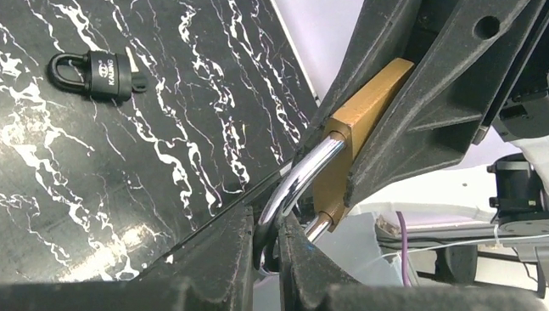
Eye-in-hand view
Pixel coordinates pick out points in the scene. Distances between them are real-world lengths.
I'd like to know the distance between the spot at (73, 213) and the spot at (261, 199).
28.8 cm
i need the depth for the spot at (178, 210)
50.0 cm
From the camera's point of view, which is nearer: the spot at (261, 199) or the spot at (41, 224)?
The spot at (41, 224)
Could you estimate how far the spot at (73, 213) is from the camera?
40.4 cm
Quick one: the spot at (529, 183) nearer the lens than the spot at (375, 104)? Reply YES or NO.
NO
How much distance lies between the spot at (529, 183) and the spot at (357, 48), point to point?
40.9 cm
